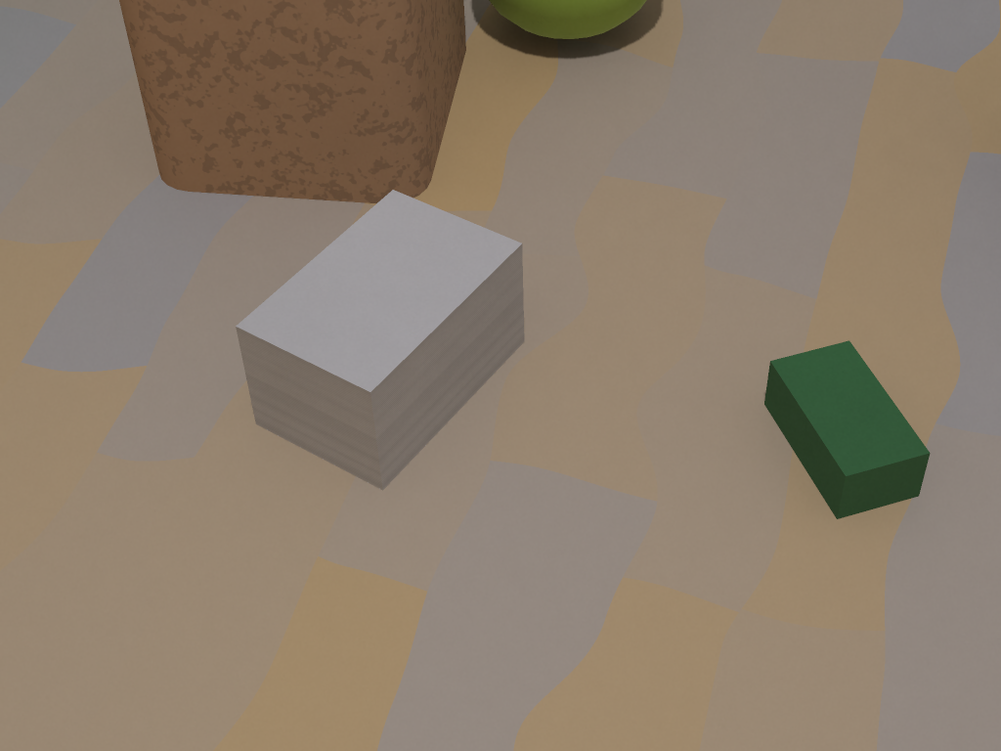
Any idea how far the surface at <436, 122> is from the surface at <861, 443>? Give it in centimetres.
16.4 cm

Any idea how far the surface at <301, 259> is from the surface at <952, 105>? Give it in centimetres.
20.0 cm

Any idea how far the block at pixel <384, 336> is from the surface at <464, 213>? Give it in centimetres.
9.1 cm

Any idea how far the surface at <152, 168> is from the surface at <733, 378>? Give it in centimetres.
18.3 cm

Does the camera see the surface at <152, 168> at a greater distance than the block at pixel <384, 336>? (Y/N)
Y

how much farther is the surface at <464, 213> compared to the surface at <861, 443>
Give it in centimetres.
8.4 cm

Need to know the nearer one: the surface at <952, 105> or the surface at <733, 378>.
the surface at <733, 378>

